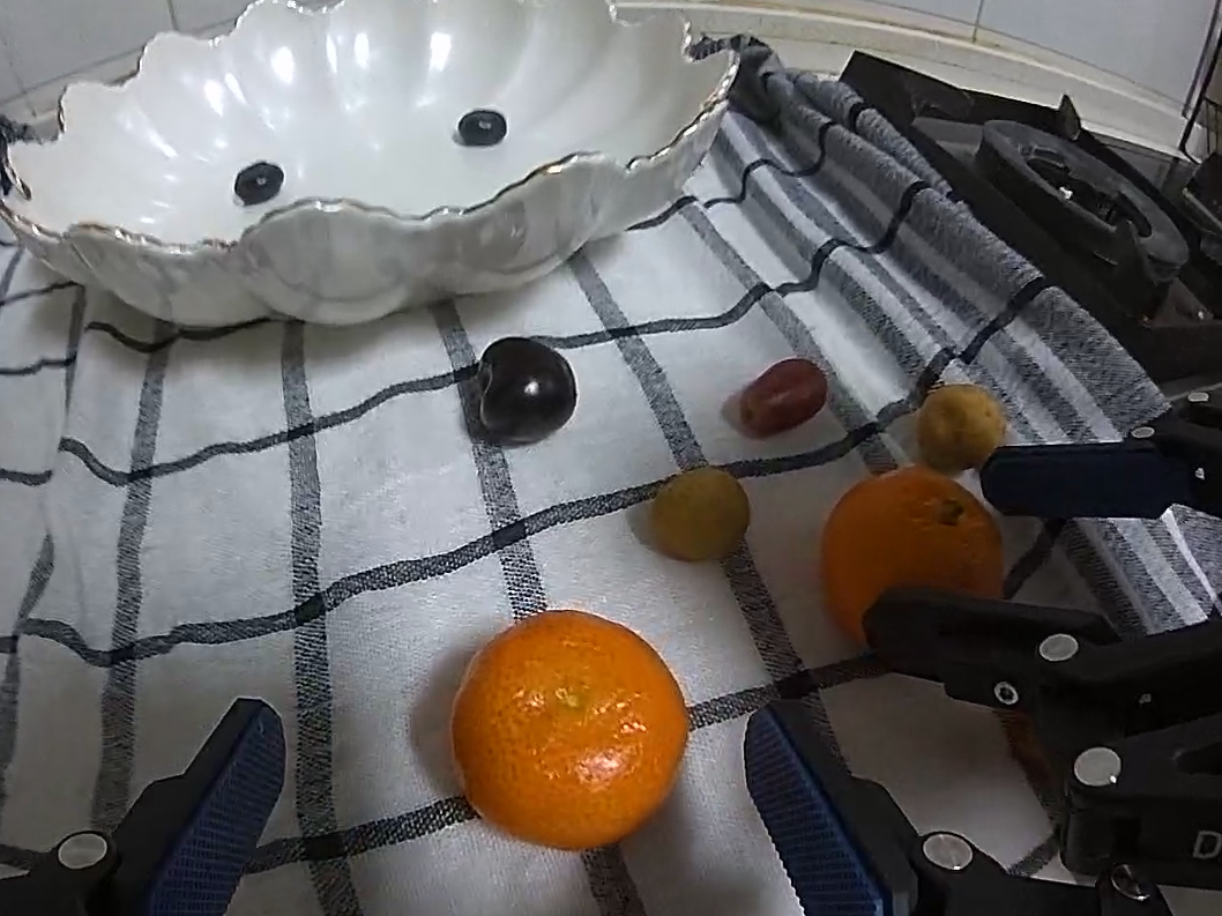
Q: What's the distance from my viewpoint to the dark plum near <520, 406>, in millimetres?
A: Approximately 183 mm
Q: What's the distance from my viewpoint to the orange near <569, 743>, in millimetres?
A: Approximately 114 mm
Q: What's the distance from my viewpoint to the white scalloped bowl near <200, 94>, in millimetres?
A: Approximately 280 mm
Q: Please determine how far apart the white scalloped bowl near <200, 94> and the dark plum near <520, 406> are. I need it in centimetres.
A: Approximately 25.7 cm
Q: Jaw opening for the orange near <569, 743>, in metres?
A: Approximately 0.042 m
